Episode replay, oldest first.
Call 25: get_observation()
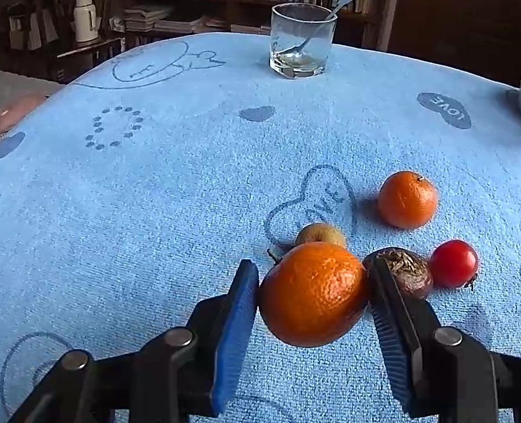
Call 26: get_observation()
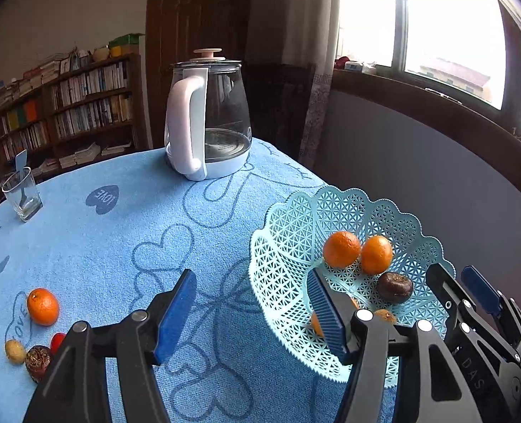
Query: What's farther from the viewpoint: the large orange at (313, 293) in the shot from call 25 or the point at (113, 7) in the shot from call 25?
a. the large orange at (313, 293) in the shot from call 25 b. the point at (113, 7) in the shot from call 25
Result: b
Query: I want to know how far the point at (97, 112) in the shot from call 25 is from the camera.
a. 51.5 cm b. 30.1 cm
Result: b
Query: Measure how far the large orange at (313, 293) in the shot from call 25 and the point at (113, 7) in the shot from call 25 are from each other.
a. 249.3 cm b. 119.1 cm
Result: a
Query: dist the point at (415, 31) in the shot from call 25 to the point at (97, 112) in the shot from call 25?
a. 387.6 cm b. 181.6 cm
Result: b
